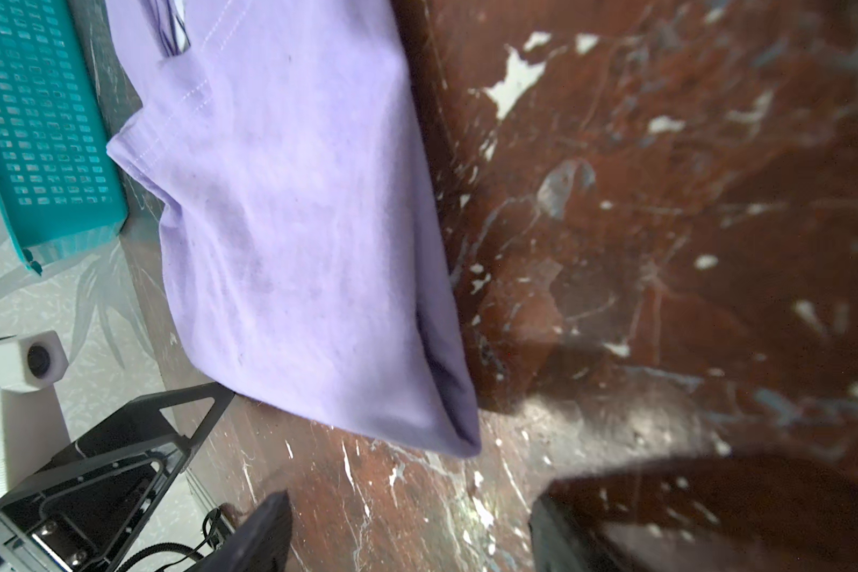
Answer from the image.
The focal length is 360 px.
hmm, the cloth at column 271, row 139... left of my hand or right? left
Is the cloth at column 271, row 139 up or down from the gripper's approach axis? up
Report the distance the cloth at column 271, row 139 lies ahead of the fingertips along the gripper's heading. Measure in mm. 73 millimetres
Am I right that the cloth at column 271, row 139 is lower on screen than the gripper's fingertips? no
